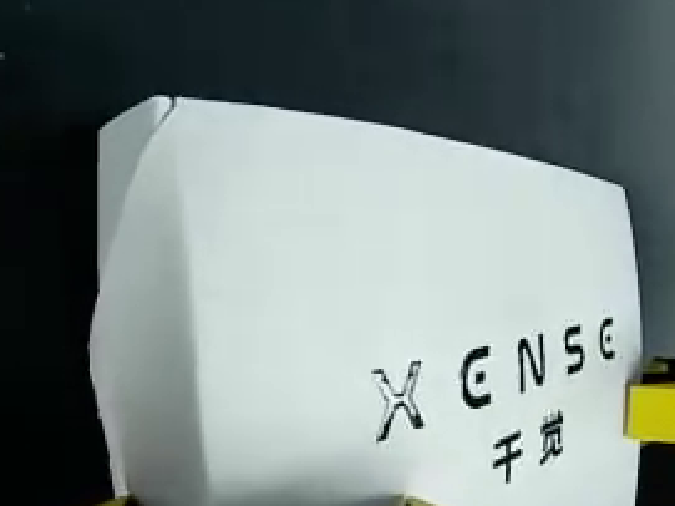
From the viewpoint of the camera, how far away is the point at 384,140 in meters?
0.122

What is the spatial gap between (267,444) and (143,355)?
0.102 feet

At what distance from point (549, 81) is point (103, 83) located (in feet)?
0.660

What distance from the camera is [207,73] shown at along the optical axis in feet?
0.422

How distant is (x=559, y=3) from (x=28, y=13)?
0.802ft

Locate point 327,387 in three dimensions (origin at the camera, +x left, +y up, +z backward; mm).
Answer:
(2, -27, -105)

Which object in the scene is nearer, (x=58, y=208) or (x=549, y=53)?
(x=58, y=208)

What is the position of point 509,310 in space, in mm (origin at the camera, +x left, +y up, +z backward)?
(-51, -16, -148)

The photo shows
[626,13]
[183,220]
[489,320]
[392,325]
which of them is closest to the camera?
[183,220]

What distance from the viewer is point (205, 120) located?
10.2 centimetres

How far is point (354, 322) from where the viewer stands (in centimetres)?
11.1

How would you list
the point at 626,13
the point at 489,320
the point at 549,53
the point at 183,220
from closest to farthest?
the point at 183,220 → the point at 489,320 → the point at 549,53 → the point at 626,13

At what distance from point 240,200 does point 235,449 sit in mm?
47

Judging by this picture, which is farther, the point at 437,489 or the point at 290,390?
the point at 437,489

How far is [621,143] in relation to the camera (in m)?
0.290

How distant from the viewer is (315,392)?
103 mm

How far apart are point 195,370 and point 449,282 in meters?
0.069

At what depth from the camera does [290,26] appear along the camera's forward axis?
143mm

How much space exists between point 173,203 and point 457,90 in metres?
0.130

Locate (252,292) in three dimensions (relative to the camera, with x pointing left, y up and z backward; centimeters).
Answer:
(1.6, -0.7, -9.7)

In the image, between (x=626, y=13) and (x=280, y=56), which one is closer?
(x=280, y=56)

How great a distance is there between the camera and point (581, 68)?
9.97 inches

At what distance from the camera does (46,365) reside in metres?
0.109
